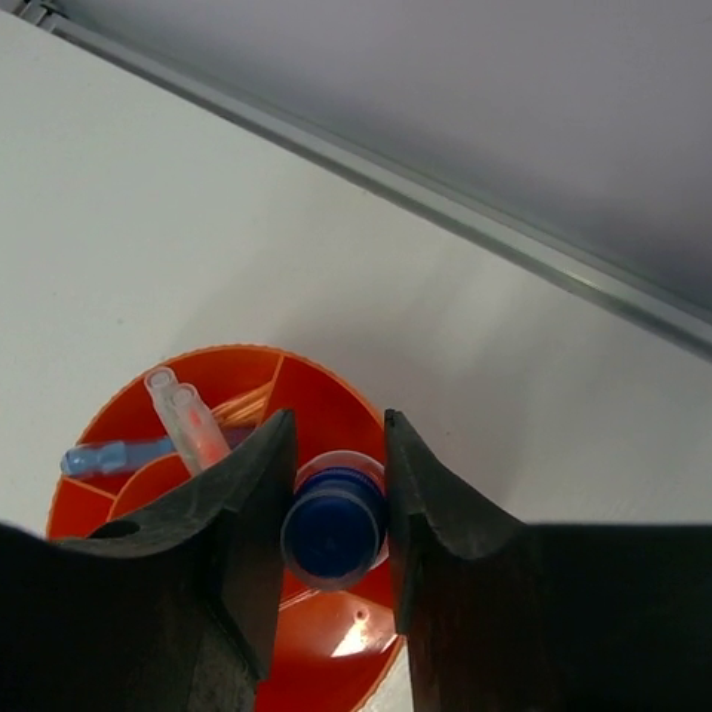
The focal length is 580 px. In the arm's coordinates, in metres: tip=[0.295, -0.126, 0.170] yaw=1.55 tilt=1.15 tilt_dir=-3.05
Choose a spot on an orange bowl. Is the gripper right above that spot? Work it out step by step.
Orange bowl: pixel (337, 648)
Where the gripper would land: (430, 469)
Error right in the image ≈ -0.023 m
Error up in the image ≈ -0.068 m
Image right, in the arm's axes = (cos(yaw), sin(yaw)) = (cos(1.55), sin(1.55)) = (0.021, 1.000)
Image up, in the arm's axes = (-sin(yaw), cos(yaw)) = (-1.000, 0.021)
Move = error right · image right + error up · image up = -0.023 · (0.021, 1.000) + (-0.068) · (-1.000, 0.021) = (0.068, -0.024) m
New position = tip + move = (0.295, -0.126) + (0.068, -0.024) = (0.363, -0.150) m
Length of the move = √(0.068² + (-0.024)²) = 0.072 m
Lined up (within 0.02 m)? 0.072 ≥ 0.02, so no
